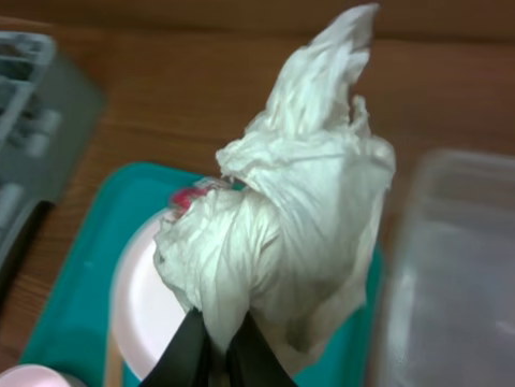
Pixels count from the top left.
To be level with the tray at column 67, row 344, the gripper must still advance 0.19 m.
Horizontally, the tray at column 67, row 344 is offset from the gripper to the left.
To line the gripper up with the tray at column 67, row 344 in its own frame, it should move 0.16 m left and 0.22 m down.
